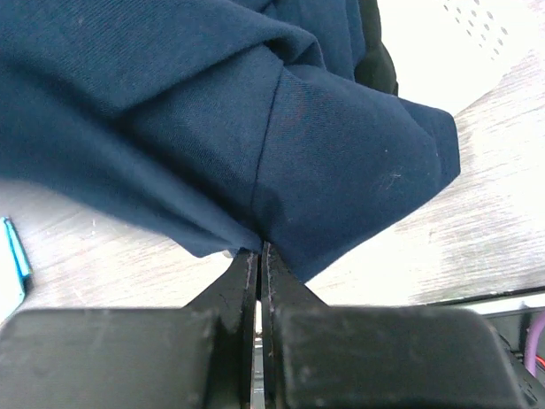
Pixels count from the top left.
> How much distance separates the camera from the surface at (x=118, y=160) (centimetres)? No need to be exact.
11 centimetres
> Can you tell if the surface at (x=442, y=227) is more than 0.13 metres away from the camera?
yes
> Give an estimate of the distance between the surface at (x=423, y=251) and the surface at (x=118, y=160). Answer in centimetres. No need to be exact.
29 centimetres
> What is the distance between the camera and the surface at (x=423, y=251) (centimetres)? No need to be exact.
32 centimetres
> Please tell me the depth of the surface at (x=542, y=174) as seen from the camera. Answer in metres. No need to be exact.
0.28 metres
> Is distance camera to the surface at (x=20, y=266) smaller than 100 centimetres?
yes
